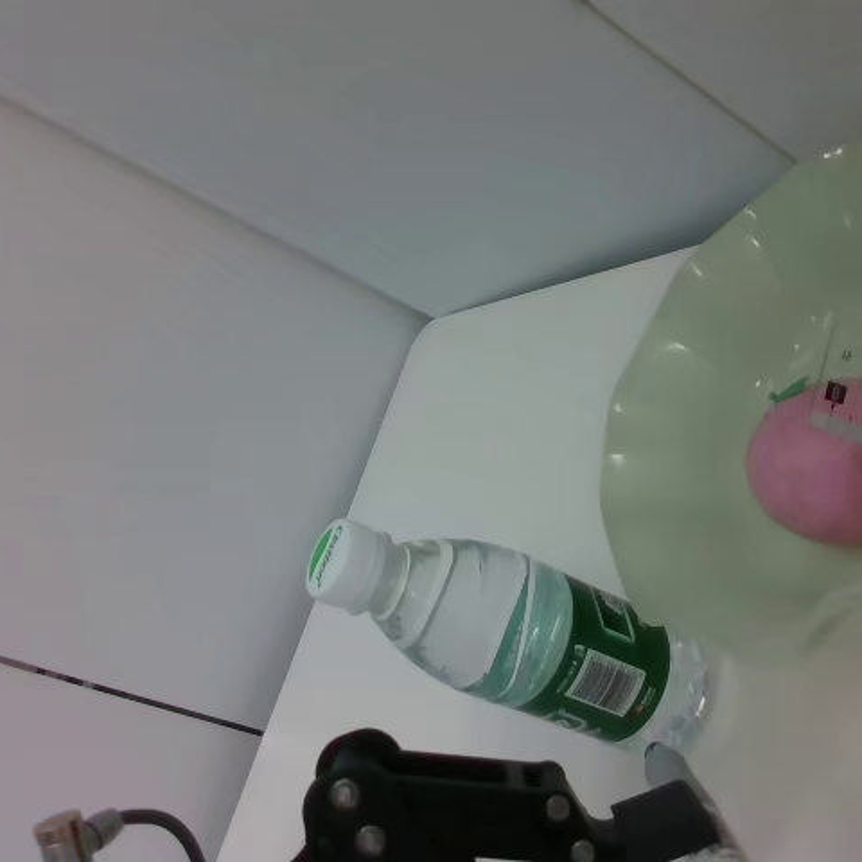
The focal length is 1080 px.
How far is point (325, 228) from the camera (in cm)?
78.0
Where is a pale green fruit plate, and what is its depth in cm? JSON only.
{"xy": [717, 360], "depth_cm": 49.8}
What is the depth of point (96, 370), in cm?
77.3
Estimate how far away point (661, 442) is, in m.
0.491
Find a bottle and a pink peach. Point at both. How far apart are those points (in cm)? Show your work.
Bottle: pixel (519, 636), depth ≈ 41.6 cm
Pink peach: pixel (825, 474), depth ≈ 39.0 cm
Difference across the image ≈ 12.5 cm
Depth difference = 41.6 - 39.0 = 2.6 cm
Distance = √(difference across the image² + depth difference²) = √(12.5² + 2.6²) = 12.8 cm
